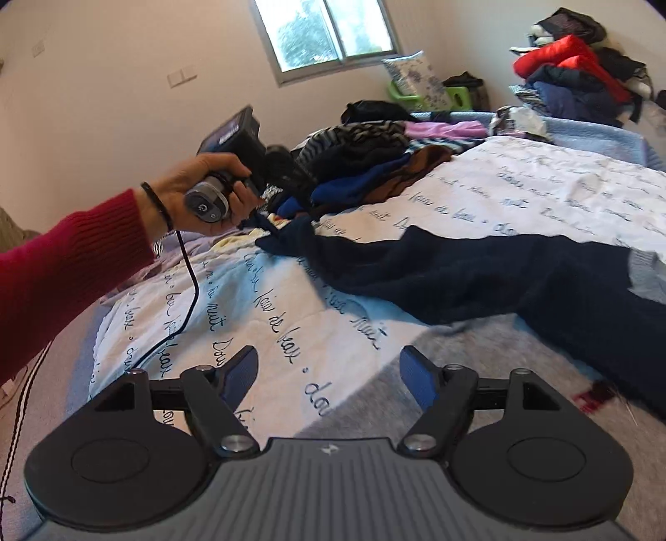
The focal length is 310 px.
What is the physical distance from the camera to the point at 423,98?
186.8 centimetres

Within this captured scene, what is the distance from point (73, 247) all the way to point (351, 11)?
2586mm

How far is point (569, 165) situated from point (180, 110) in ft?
6.39

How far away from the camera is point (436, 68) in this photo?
7.178 feet

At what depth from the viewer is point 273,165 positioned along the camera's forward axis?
13.25 inches

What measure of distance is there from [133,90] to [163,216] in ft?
6.02

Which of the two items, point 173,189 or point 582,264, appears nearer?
point 582,264

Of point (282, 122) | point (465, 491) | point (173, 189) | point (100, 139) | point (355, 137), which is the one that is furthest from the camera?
point (282, 122)

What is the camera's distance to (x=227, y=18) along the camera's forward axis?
141.1 cm

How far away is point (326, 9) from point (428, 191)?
7.308ft

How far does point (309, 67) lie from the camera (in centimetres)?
182.7

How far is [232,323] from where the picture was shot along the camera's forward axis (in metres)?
0.33

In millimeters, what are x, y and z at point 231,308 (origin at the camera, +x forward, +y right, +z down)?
(358, -117, 37)

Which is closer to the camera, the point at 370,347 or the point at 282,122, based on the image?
the point at 370,347

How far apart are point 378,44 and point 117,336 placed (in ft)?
8.57

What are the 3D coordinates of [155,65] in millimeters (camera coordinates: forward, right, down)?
(1353, -1062, -1299)

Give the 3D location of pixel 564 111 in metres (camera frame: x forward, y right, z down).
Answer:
(1.048, 1.162, -0.821)

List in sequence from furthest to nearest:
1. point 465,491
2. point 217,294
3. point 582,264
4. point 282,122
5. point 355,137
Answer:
1. point 282,122
2. point 355,137
3. point 217,294
4. point 582,264
5. point 465,491

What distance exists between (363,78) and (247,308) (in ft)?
7.43

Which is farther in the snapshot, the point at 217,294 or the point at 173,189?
the point at 217,294

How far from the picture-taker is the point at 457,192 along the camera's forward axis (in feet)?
1.39

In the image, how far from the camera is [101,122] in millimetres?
1337

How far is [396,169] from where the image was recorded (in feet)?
1.74
